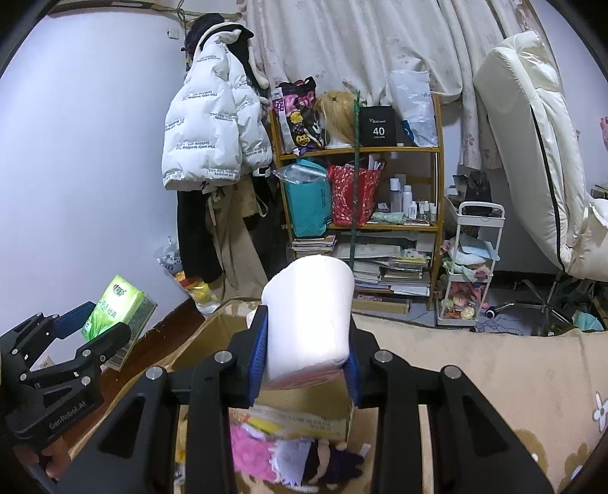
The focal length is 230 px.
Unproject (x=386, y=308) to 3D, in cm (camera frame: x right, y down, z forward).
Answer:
(40.5, 27.2, 106.6)

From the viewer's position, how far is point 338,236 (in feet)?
3.474

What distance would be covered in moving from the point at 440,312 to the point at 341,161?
2.532ft

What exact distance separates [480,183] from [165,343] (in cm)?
161.7

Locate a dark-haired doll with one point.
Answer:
(327, 464)

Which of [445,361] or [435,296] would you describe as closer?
[445,361]

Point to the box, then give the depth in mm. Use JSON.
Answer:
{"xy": [304, 410], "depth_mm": 201}

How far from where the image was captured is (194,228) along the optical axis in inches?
36.98

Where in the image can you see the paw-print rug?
[494, 380]

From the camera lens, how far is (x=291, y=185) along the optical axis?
0.911m

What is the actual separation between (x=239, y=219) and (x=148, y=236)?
48.6 centimetres

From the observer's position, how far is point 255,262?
1.110m

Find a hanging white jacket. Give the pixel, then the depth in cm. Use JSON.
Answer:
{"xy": [213, 132], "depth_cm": 67.1}

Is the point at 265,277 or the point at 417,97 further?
the point at 265,277

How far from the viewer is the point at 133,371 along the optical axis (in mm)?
850

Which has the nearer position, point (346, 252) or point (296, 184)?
point (296, 184)

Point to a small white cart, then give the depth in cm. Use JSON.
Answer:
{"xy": [471, 266], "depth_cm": 72.0}

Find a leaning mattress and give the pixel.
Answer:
(532, 152)

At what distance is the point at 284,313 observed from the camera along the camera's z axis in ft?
0.331

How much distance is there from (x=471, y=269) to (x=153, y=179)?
4.829 ft

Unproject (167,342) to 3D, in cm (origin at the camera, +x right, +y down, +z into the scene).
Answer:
(-75.6, 50.3, 108.0)

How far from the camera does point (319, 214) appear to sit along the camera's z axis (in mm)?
971

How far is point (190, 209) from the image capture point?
3.010ft
